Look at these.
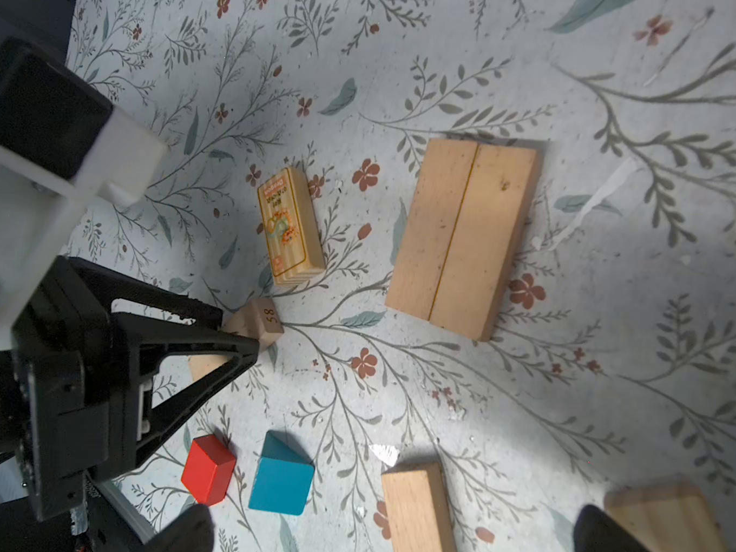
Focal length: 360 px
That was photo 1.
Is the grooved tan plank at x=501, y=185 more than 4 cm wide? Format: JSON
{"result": false}
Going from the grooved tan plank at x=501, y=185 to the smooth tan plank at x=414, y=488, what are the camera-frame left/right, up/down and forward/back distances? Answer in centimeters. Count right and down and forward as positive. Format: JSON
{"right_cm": -3.5, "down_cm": 12.1, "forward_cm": 1.3}
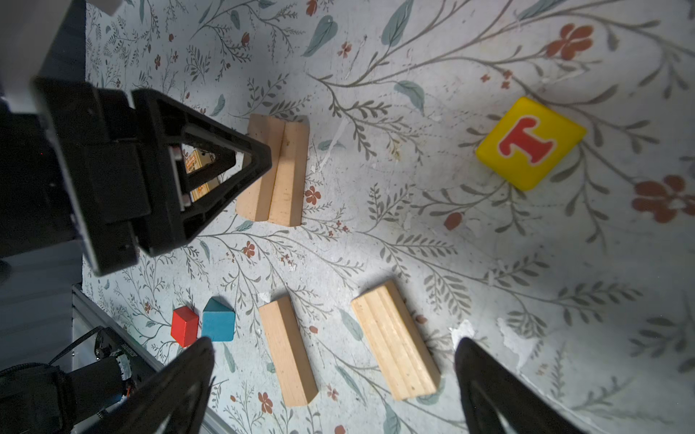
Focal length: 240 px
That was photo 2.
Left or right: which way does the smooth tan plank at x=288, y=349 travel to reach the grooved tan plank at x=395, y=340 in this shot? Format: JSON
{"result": "right"}
